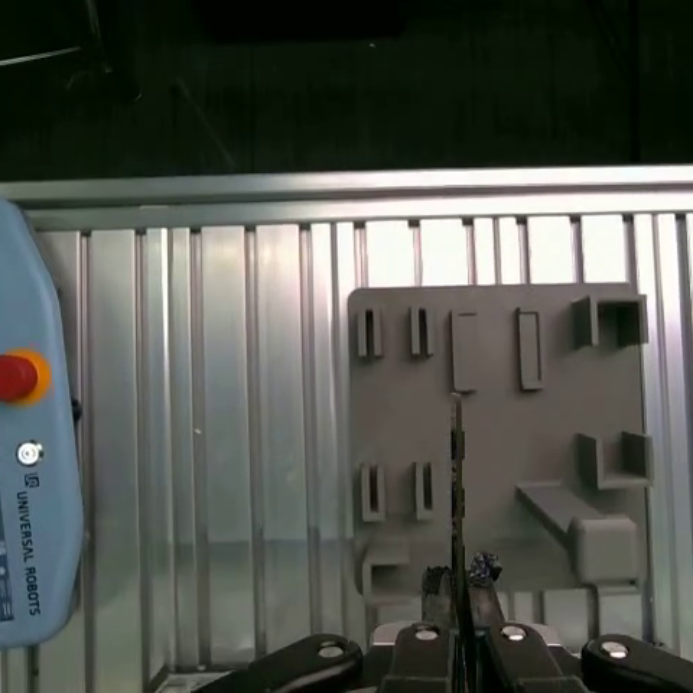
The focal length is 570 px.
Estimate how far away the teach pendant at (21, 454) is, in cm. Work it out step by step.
Real span: about 28.1 cm
Endpoints: (21, 214), (21, 646)
Apparent span = 646 - 214 = 432 px
Depth = focal length * real span / apparent span = 570 * 28.1 / 432 = 37.1 cm
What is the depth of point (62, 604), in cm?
36.5
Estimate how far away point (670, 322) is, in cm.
41.8
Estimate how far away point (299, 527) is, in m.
0.404
